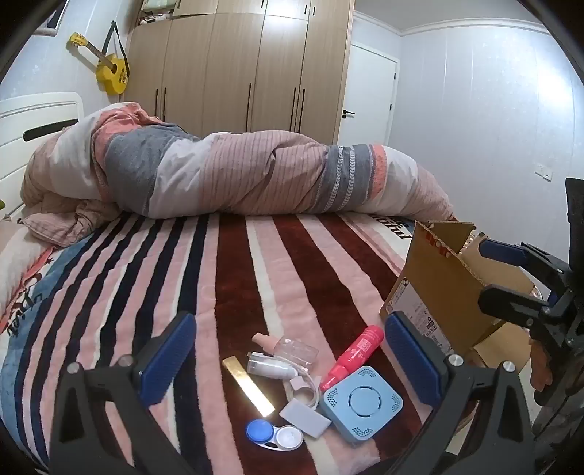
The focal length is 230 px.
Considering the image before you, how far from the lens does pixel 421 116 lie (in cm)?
196.0

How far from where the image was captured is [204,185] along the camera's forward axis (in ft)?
1.633

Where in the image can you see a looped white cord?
(315, 393)

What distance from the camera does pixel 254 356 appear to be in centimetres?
25.4

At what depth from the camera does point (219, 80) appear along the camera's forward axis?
1.475 metres

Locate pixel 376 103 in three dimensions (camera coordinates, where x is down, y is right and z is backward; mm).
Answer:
(-1887, 1129, -2339)

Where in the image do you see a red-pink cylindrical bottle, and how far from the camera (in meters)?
[355, 353], 0.256 meters

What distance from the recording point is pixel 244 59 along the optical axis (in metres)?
1.408

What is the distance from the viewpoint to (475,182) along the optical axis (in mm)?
1481

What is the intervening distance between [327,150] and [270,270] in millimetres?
389

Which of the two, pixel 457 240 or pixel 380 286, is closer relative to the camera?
pixel 457 240

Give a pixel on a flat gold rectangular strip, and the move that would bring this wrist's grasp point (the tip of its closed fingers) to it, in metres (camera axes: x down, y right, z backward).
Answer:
[249,385], offset (0.125, -0.048, -0.091)

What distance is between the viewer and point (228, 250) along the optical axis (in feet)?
1.585

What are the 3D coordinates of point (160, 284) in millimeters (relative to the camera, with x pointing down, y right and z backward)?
(69, -243, -363)

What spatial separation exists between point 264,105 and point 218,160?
1608 mm

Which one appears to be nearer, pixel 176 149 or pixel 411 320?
pixel 411 320

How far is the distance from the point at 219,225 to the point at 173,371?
0.542 meters

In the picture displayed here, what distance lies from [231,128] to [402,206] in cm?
169.9

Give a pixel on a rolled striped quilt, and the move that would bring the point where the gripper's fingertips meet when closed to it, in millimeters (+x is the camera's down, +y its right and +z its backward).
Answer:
[256, 171], offset (-225, -87, -410)

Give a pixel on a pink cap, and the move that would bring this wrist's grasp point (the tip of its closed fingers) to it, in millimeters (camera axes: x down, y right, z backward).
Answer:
(262, 340), offset (88, -36, -146)

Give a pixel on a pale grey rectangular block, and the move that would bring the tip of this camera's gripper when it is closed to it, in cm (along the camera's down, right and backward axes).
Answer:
(304, 420), offset (15.3, 1.5, -6.0)

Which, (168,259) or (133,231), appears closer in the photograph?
(168,259)

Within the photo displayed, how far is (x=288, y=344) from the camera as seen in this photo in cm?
26.6
